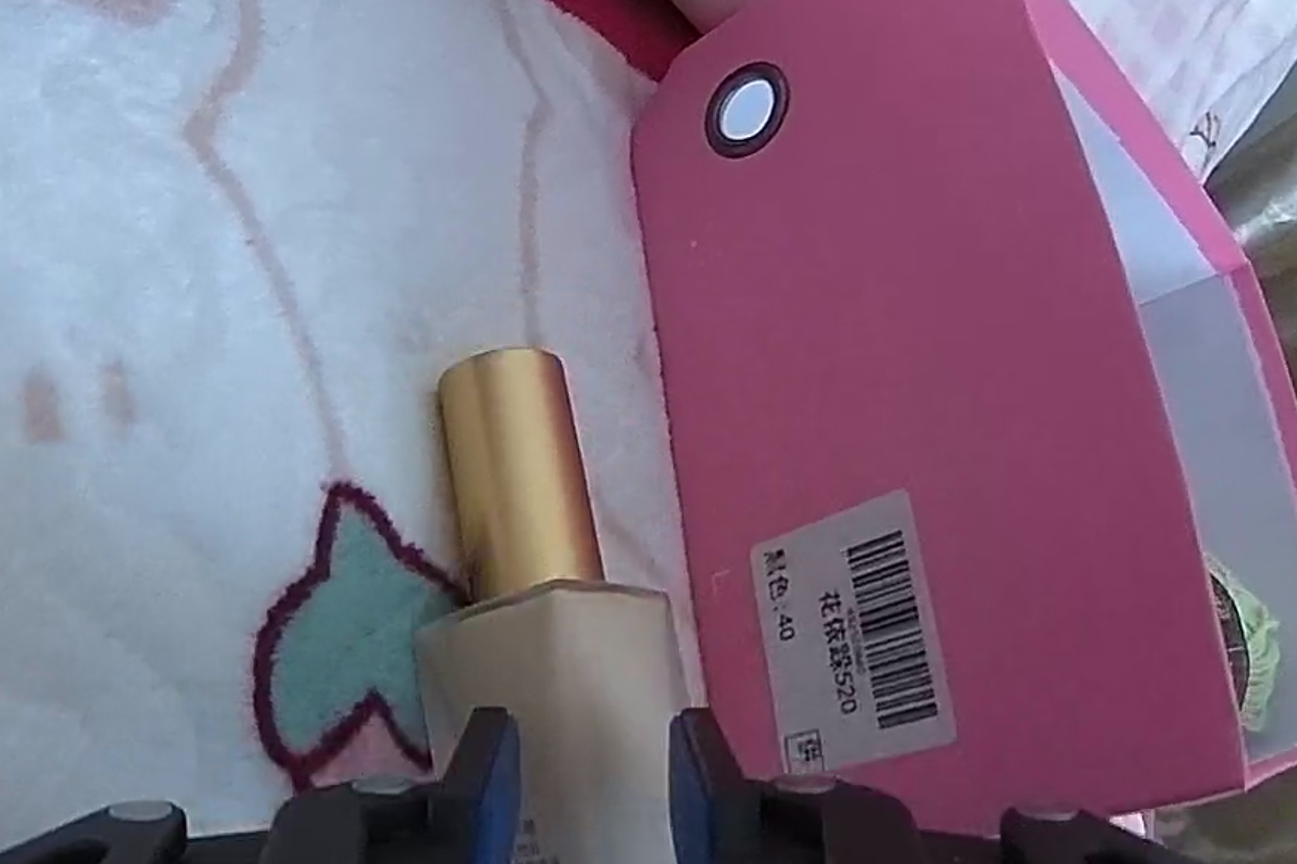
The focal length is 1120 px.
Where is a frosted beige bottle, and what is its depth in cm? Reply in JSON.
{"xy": [565, 650], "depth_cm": 15.7}
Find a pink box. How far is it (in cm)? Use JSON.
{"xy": [979, 380], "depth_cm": 20.0}
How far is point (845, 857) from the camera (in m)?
0.09
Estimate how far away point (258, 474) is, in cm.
17.0
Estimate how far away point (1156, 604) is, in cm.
16.9
